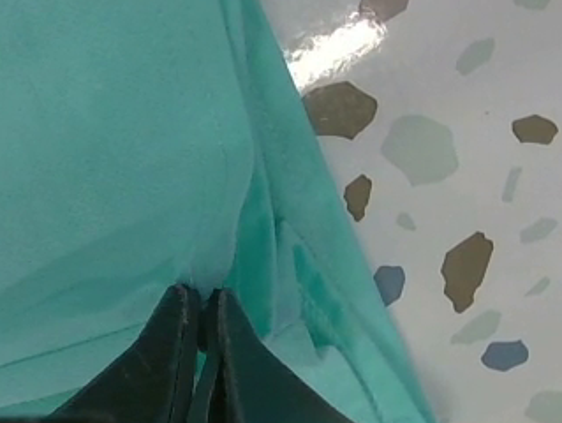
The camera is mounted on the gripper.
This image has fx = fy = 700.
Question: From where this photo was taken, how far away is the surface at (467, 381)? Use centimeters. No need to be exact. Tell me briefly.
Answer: The distance from the camera to the surface at (467, 381) is 23 centimeters.

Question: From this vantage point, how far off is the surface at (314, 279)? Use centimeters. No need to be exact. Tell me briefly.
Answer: Along the camera's viewing axis, the surface at (314, 279) is 20 centimeters out.

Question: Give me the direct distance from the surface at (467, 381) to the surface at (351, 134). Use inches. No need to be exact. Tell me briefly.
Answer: The estimated distance from the surface at (351, 134) to the surface at (467, 381) is 4 inches.

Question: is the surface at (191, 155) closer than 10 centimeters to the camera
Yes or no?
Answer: No.

